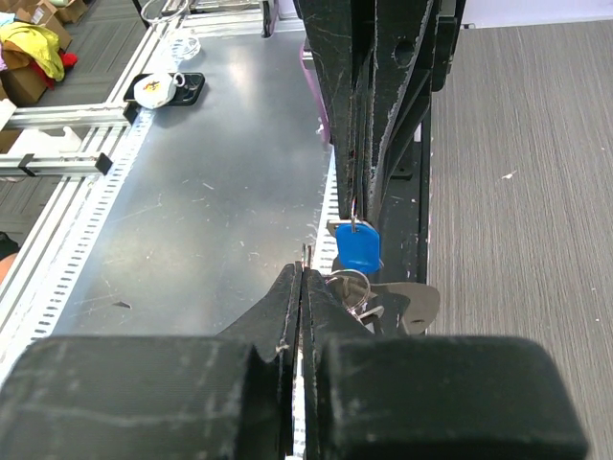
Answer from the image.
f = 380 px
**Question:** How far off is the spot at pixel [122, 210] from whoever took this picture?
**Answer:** 57.5 cm

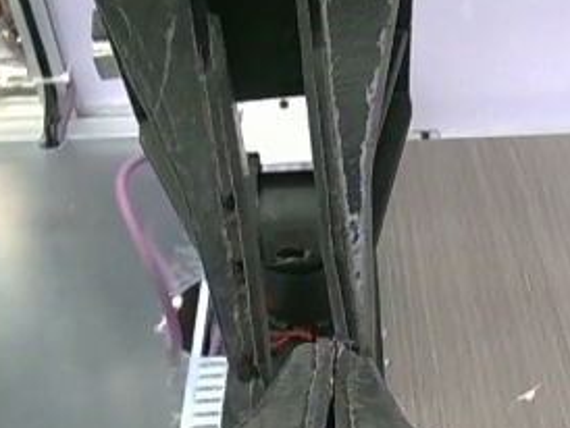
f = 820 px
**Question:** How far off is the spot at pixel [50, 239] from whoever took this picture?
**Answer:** 71.5 cm

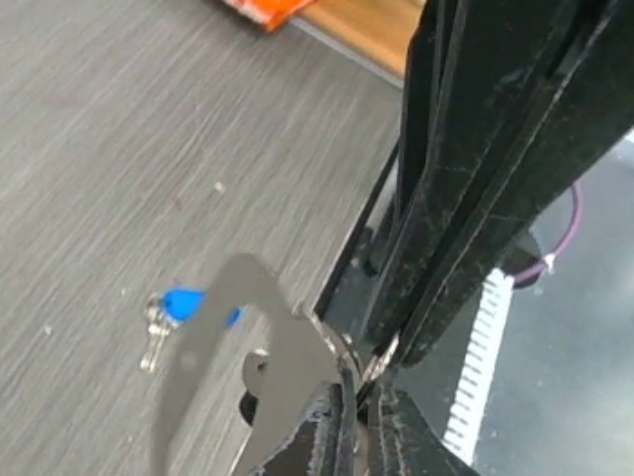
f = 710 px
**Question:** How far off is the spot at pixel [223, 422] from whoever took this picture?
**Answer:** 40.9 cm

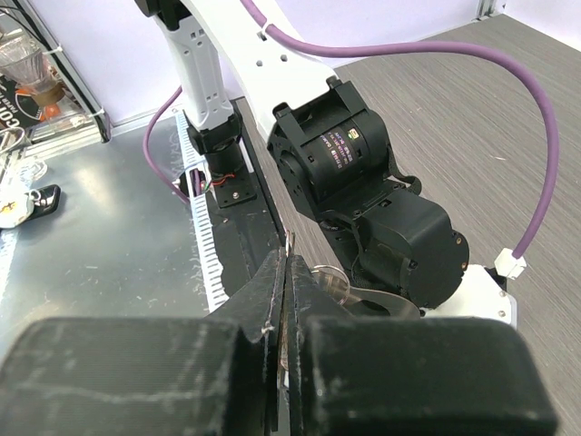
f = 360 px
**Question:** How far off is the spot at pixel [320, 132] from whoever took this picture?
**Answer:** 24.6 cm

